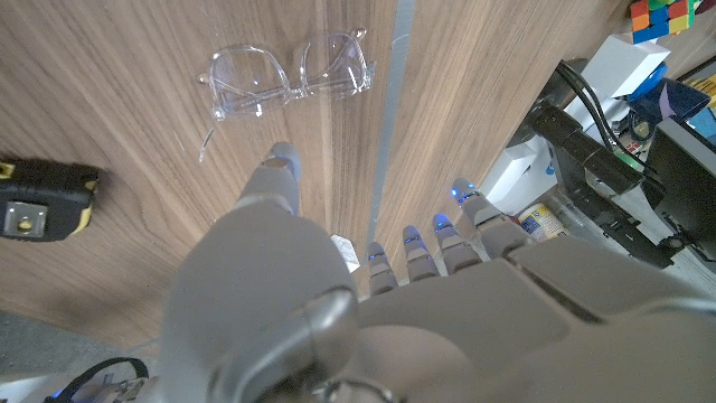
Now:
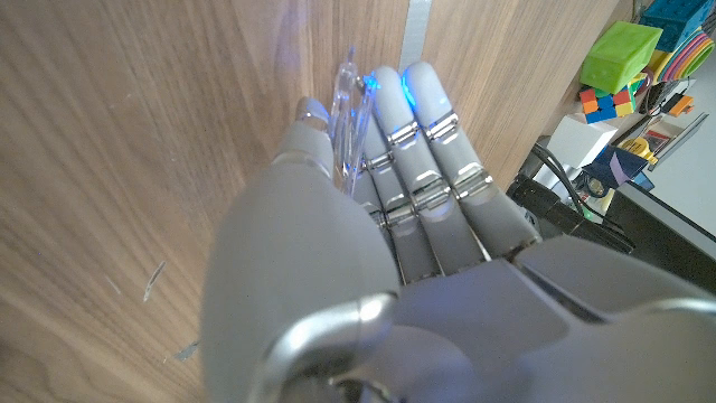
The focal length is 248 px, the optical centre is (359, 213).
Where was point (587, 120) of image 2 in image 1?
[634, 39]
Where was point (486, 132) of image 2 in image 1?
[499, 40]
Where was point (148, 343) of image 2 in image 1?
[203, 200]
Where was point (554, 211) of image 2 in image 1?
[571, 139]
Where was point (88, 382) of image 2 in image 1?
[166, 222]
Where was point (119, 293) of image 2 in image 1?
[183, 150]
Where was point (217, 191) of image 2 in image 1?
[249, 70]
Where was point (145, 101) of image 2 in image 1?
out of view
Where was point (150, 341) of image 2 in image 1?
[205, 200]
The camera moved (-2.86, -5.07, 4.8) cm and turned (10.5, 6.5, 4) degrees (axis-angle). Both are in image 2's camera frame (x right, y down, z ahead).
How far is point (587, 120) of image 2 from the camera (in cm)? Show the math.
Same point in image 1: (634, 39)
Lens distortion: small, but non-square pixels can throw off triangulation
Depth ≈ 42.8 cm
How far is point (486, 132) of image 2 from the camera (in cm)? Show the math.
Same point in image 1: (499, 40)
Lens distortion: small, but non-square pixels can throw off triangulation
Depth ≈ 28.0 cm
